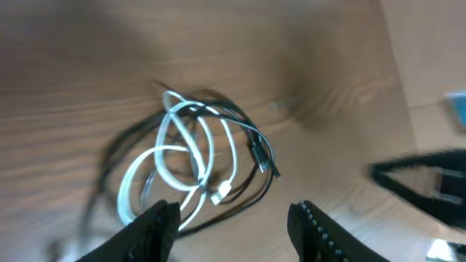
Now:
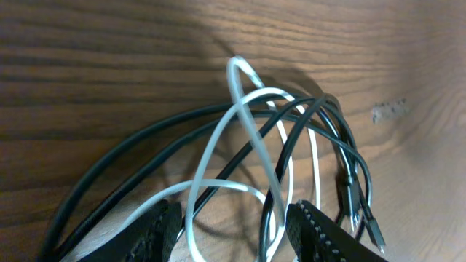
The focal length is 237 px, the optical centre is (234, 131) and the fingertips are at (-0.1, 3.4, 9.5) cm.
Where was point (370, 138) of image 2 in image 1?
[270, 120]
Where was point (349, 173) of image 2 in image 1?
[251, 140]
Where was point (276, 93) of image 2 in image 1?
[195, 103]
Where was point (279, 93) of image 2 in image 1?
[197, 102]
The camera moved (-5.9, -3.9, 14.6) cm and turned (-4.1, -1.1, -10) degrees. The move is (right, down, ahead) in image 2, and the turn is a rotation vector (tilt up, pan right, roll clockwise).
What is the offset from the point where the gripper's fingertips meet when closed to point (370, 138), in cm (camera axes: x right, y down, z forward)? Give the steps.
Same point in image 1: (270, 120)
Lens distortion: small
Corrected for the turn = (270, 120) rotated by (4.1, 1.1, 10) degrees = (278, 110)
Shift in x = 278 − 370 = -92 px
Pixels from centre = 278 − 234 = 44 px
Depth = (focal length × move right − pixels from centre × move ahead) / shift = (237 × (-5.9) − 44 × 14.6) / (-92) = (-1398.3 − 642.4) / (-92) = -2040.7 / (-92) = 22.2 cm
Right of the camera ≈ 12.9 cm
Down from the camera ≈ 0.7 cm
Offset = (right, down, depth) − fingertips = (12.9, 0.7, 22.2) − (-0.1, 3.4, 9.5) = (13.0, -2.7, 12.7) cm
Between the fingers? no
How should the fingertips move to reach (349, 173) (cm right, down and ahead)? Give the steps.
Same point in image 1: (251, 140)
Lens distortion: small
Corrected for the turn = (251, 140) rotated by (4.1, 1.1, 10) degrees = (255, 126)
Shift in x = 255 − 349 = -94 px
Pixels from centre = 255 − 234 = 21 px
Depth = (focal length × move right − pixels from centre × move ahead) / shift = (237 × (-5.9) − 21 × 14.6) / (-94) = (-1398.3 − 306.6) / (-94) = -1704.9 / (-94) = 18.1 cm
Right of the camera = (x − centre x) × depth / focal length = (349 − 234) × 18.1 / 237 = 8.8 cm
Down from the camera = (y − centre y) × depth / focal length = (173 − 131) × 18.1 / 237 = 3.2 cm
Offset = (right, down, depth) − fingertips = (8.8, 3.2, 18.1) − (-0.1, 3.4, 9.5) = (8.9, -0.2, 8.6) cm
Between the fingers? no
